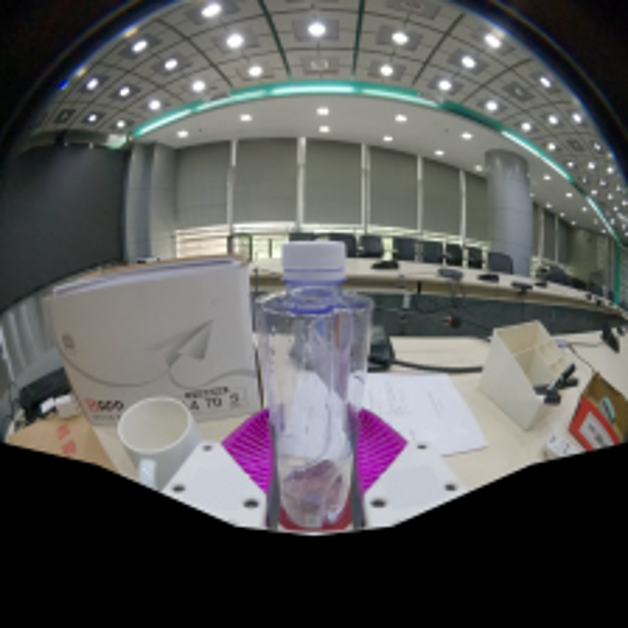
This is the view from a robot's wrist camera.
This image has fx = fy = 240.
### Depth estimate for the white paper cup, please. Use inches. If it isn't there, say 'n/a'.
about 7.9 inches

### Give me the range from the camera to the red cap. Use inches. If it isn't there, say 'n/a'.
n/a

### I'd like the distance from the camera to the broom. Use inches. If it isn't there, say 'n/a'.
n/a

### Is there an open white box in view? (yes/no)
yes

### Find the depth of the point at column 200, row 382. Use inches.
about 11.2 inches

